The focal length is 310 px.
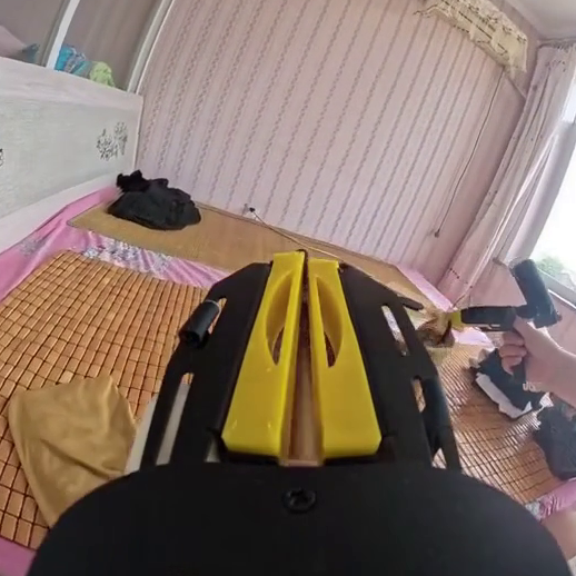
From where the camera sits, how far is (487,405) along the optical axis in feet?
3.484

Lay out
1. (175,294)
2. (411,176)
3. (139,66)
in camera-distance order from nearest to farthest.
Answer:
(175,294) → (139,66) → (411,176)

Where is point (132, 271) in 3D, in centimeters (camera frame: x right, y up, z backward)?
(-56.5, 4.8, -106.9)

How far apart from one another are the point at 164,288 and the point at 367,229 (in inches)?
72.55

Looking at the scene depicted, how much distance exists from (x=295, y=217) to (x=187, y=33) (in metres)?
1.572

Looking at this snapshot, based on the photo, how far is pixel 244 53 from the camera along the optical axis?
5.785 ft

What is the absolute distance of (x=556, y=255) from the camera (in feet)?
6.581

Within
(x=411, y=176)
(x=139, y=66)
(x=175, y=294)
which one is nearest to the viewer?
(x=175, y=294)

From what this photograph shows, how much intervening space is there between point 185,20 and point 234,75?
54.6cm

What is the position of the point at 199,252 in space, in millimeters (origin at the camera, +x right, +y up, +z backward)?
(-416, 158, -1434)

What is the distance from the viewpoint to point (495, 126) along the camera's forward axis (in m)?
2.192

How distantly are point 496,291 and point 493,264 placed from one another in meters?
0.264

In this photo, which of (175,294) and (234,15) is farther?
(234,15)

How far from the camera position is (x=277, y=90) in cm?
191.7

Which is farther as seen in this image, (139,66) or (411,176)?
(411,176)

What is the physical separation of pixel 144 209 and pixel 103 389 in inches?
45.21

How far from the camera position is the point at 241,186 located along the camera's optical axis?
2195 mm

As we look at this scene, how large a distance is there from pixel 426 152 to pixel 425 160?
0.066 m

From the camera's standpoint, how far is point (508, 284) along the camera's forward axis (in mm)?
2169

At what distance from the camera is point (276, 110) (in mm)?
1985

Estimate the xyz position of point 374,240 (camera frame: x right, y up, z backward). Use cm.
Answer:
(71.9, 38.8, -252.4)

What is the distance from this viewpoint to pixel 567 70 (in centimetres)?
158.3
